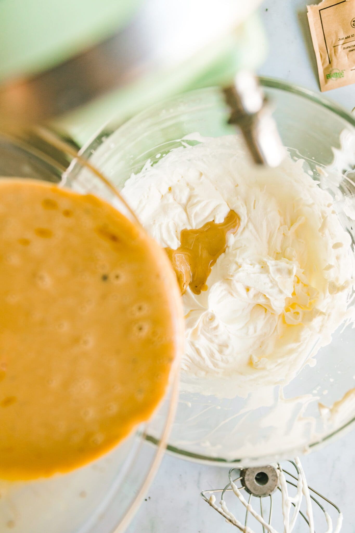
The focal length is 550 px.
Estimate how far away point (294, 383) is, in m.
0.38
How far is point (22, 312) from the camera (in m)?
0.26
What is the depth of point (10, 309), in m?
0.26
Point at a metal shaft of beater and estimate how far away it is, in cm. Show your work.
Location: (254, 119)
Edges: (236, 74), (273, 166)
Span in the image = √((273 − 236)² + (166 − 74)²) = 99 px
Real span ≈ 4.8 cm
Depth = focal length × real span / span in the image = 550 × 4.8 / 99 = 26.7 cm
